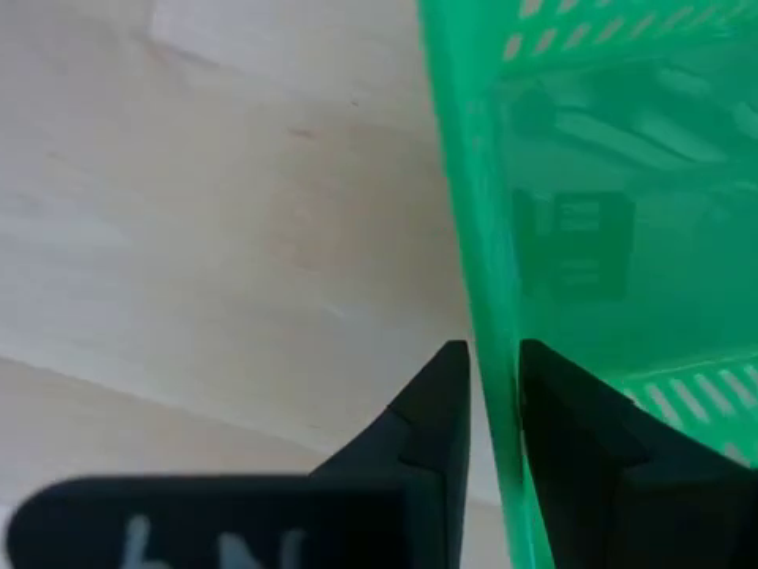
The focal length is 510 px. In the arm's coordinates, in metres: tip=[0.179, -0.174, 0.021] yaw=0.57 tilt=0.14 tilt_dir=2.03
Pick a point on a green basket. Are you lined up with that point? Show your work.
Green basket: pixel (697, 144)
Spot straight below the gripper: (496, 373)
Gap right in the picture: about 0.050 m
Gap up in the picture: about 0.049 m
Picture right, in the arm's axes = (cos(yaw), sin(yaw)) = (cos(0.57), sin(0.57)) = (0.842, 0.540)
Picture up, in the arm's axes = (-sin(yaw), cos(yaw)) = (-0.540, 0.842)
Move = gap right * picture right + gap up * picture up = 0.050 * (0.842, 0.540) + 0.049 * (-0.540, 0.842) = (0.016, 0.068) m
Goal = tip + move = (0.179, -0.174) + (0.016, 0.068) = (0.195, -0.106) m
Distance to move = sqrt(0.016^2 + 0.068^2) = 0.070 m
Lined up (within 0.02 m)? 0.070 >= 0.02, so no
